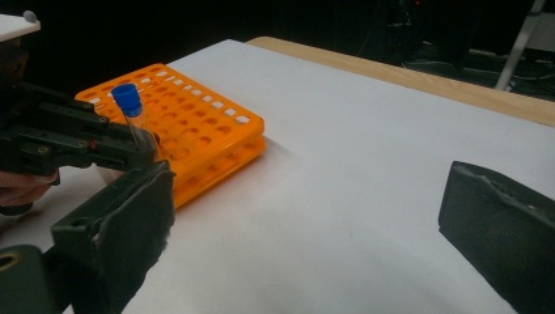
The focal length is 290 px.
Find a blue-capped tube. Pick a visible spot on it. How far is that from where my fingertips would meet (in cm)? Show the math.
Where the fingertips would meet: pixel (299, 173), depth ~ 11.2 cm
Blue-capped tube: pixel (123, 92), depth ~ 18.6 cm
Ahead = object depth - fingertip depth = 18.6 - 11.2 = 7.4 cm
Right of the fingertips ~ -10.9 cm
Down from the fingertips ~ -4.9 cm
Total distance = sqrt(ahead**2 + right**2 + down**2) = sqrt(7.4**2 + (-10.9)**2 + (-4.9)**2) = 14.1 cm
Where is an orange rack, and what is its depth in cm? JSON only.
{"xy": [208, 131], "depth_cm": 26.6}
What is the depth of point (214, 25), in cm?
132.1
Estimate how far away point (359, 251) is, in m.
0.21
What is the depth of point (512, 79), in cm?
153.3
